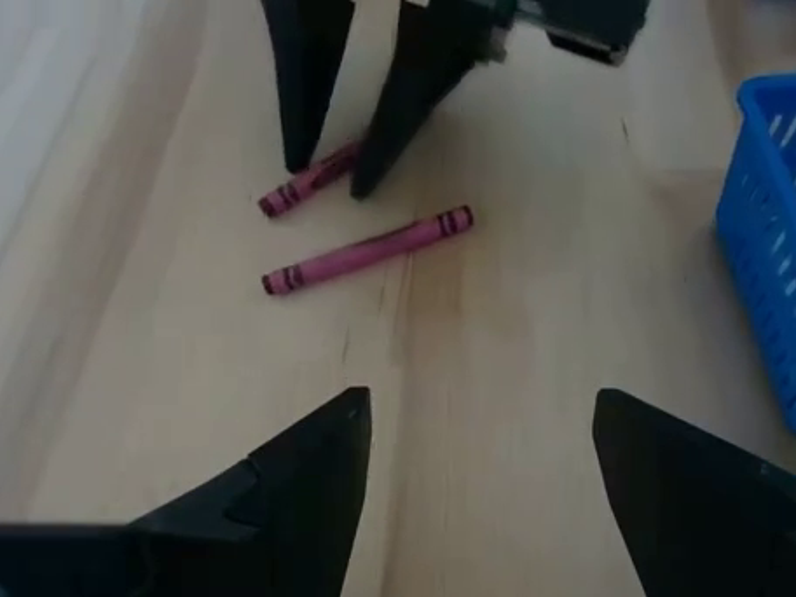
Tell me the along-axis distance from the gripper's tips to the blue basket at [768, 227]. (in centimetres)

Approximately 7.4 centimetres

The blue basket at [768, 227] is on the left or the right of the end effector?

Right

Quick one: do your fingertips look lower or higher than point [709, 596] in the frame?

Higher

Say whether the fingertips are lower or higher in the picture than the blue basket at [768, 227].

Lower

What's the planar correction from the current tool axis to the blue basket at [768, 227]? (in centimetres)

Right: 9.1 centimetres / up: 2.3 centimetres

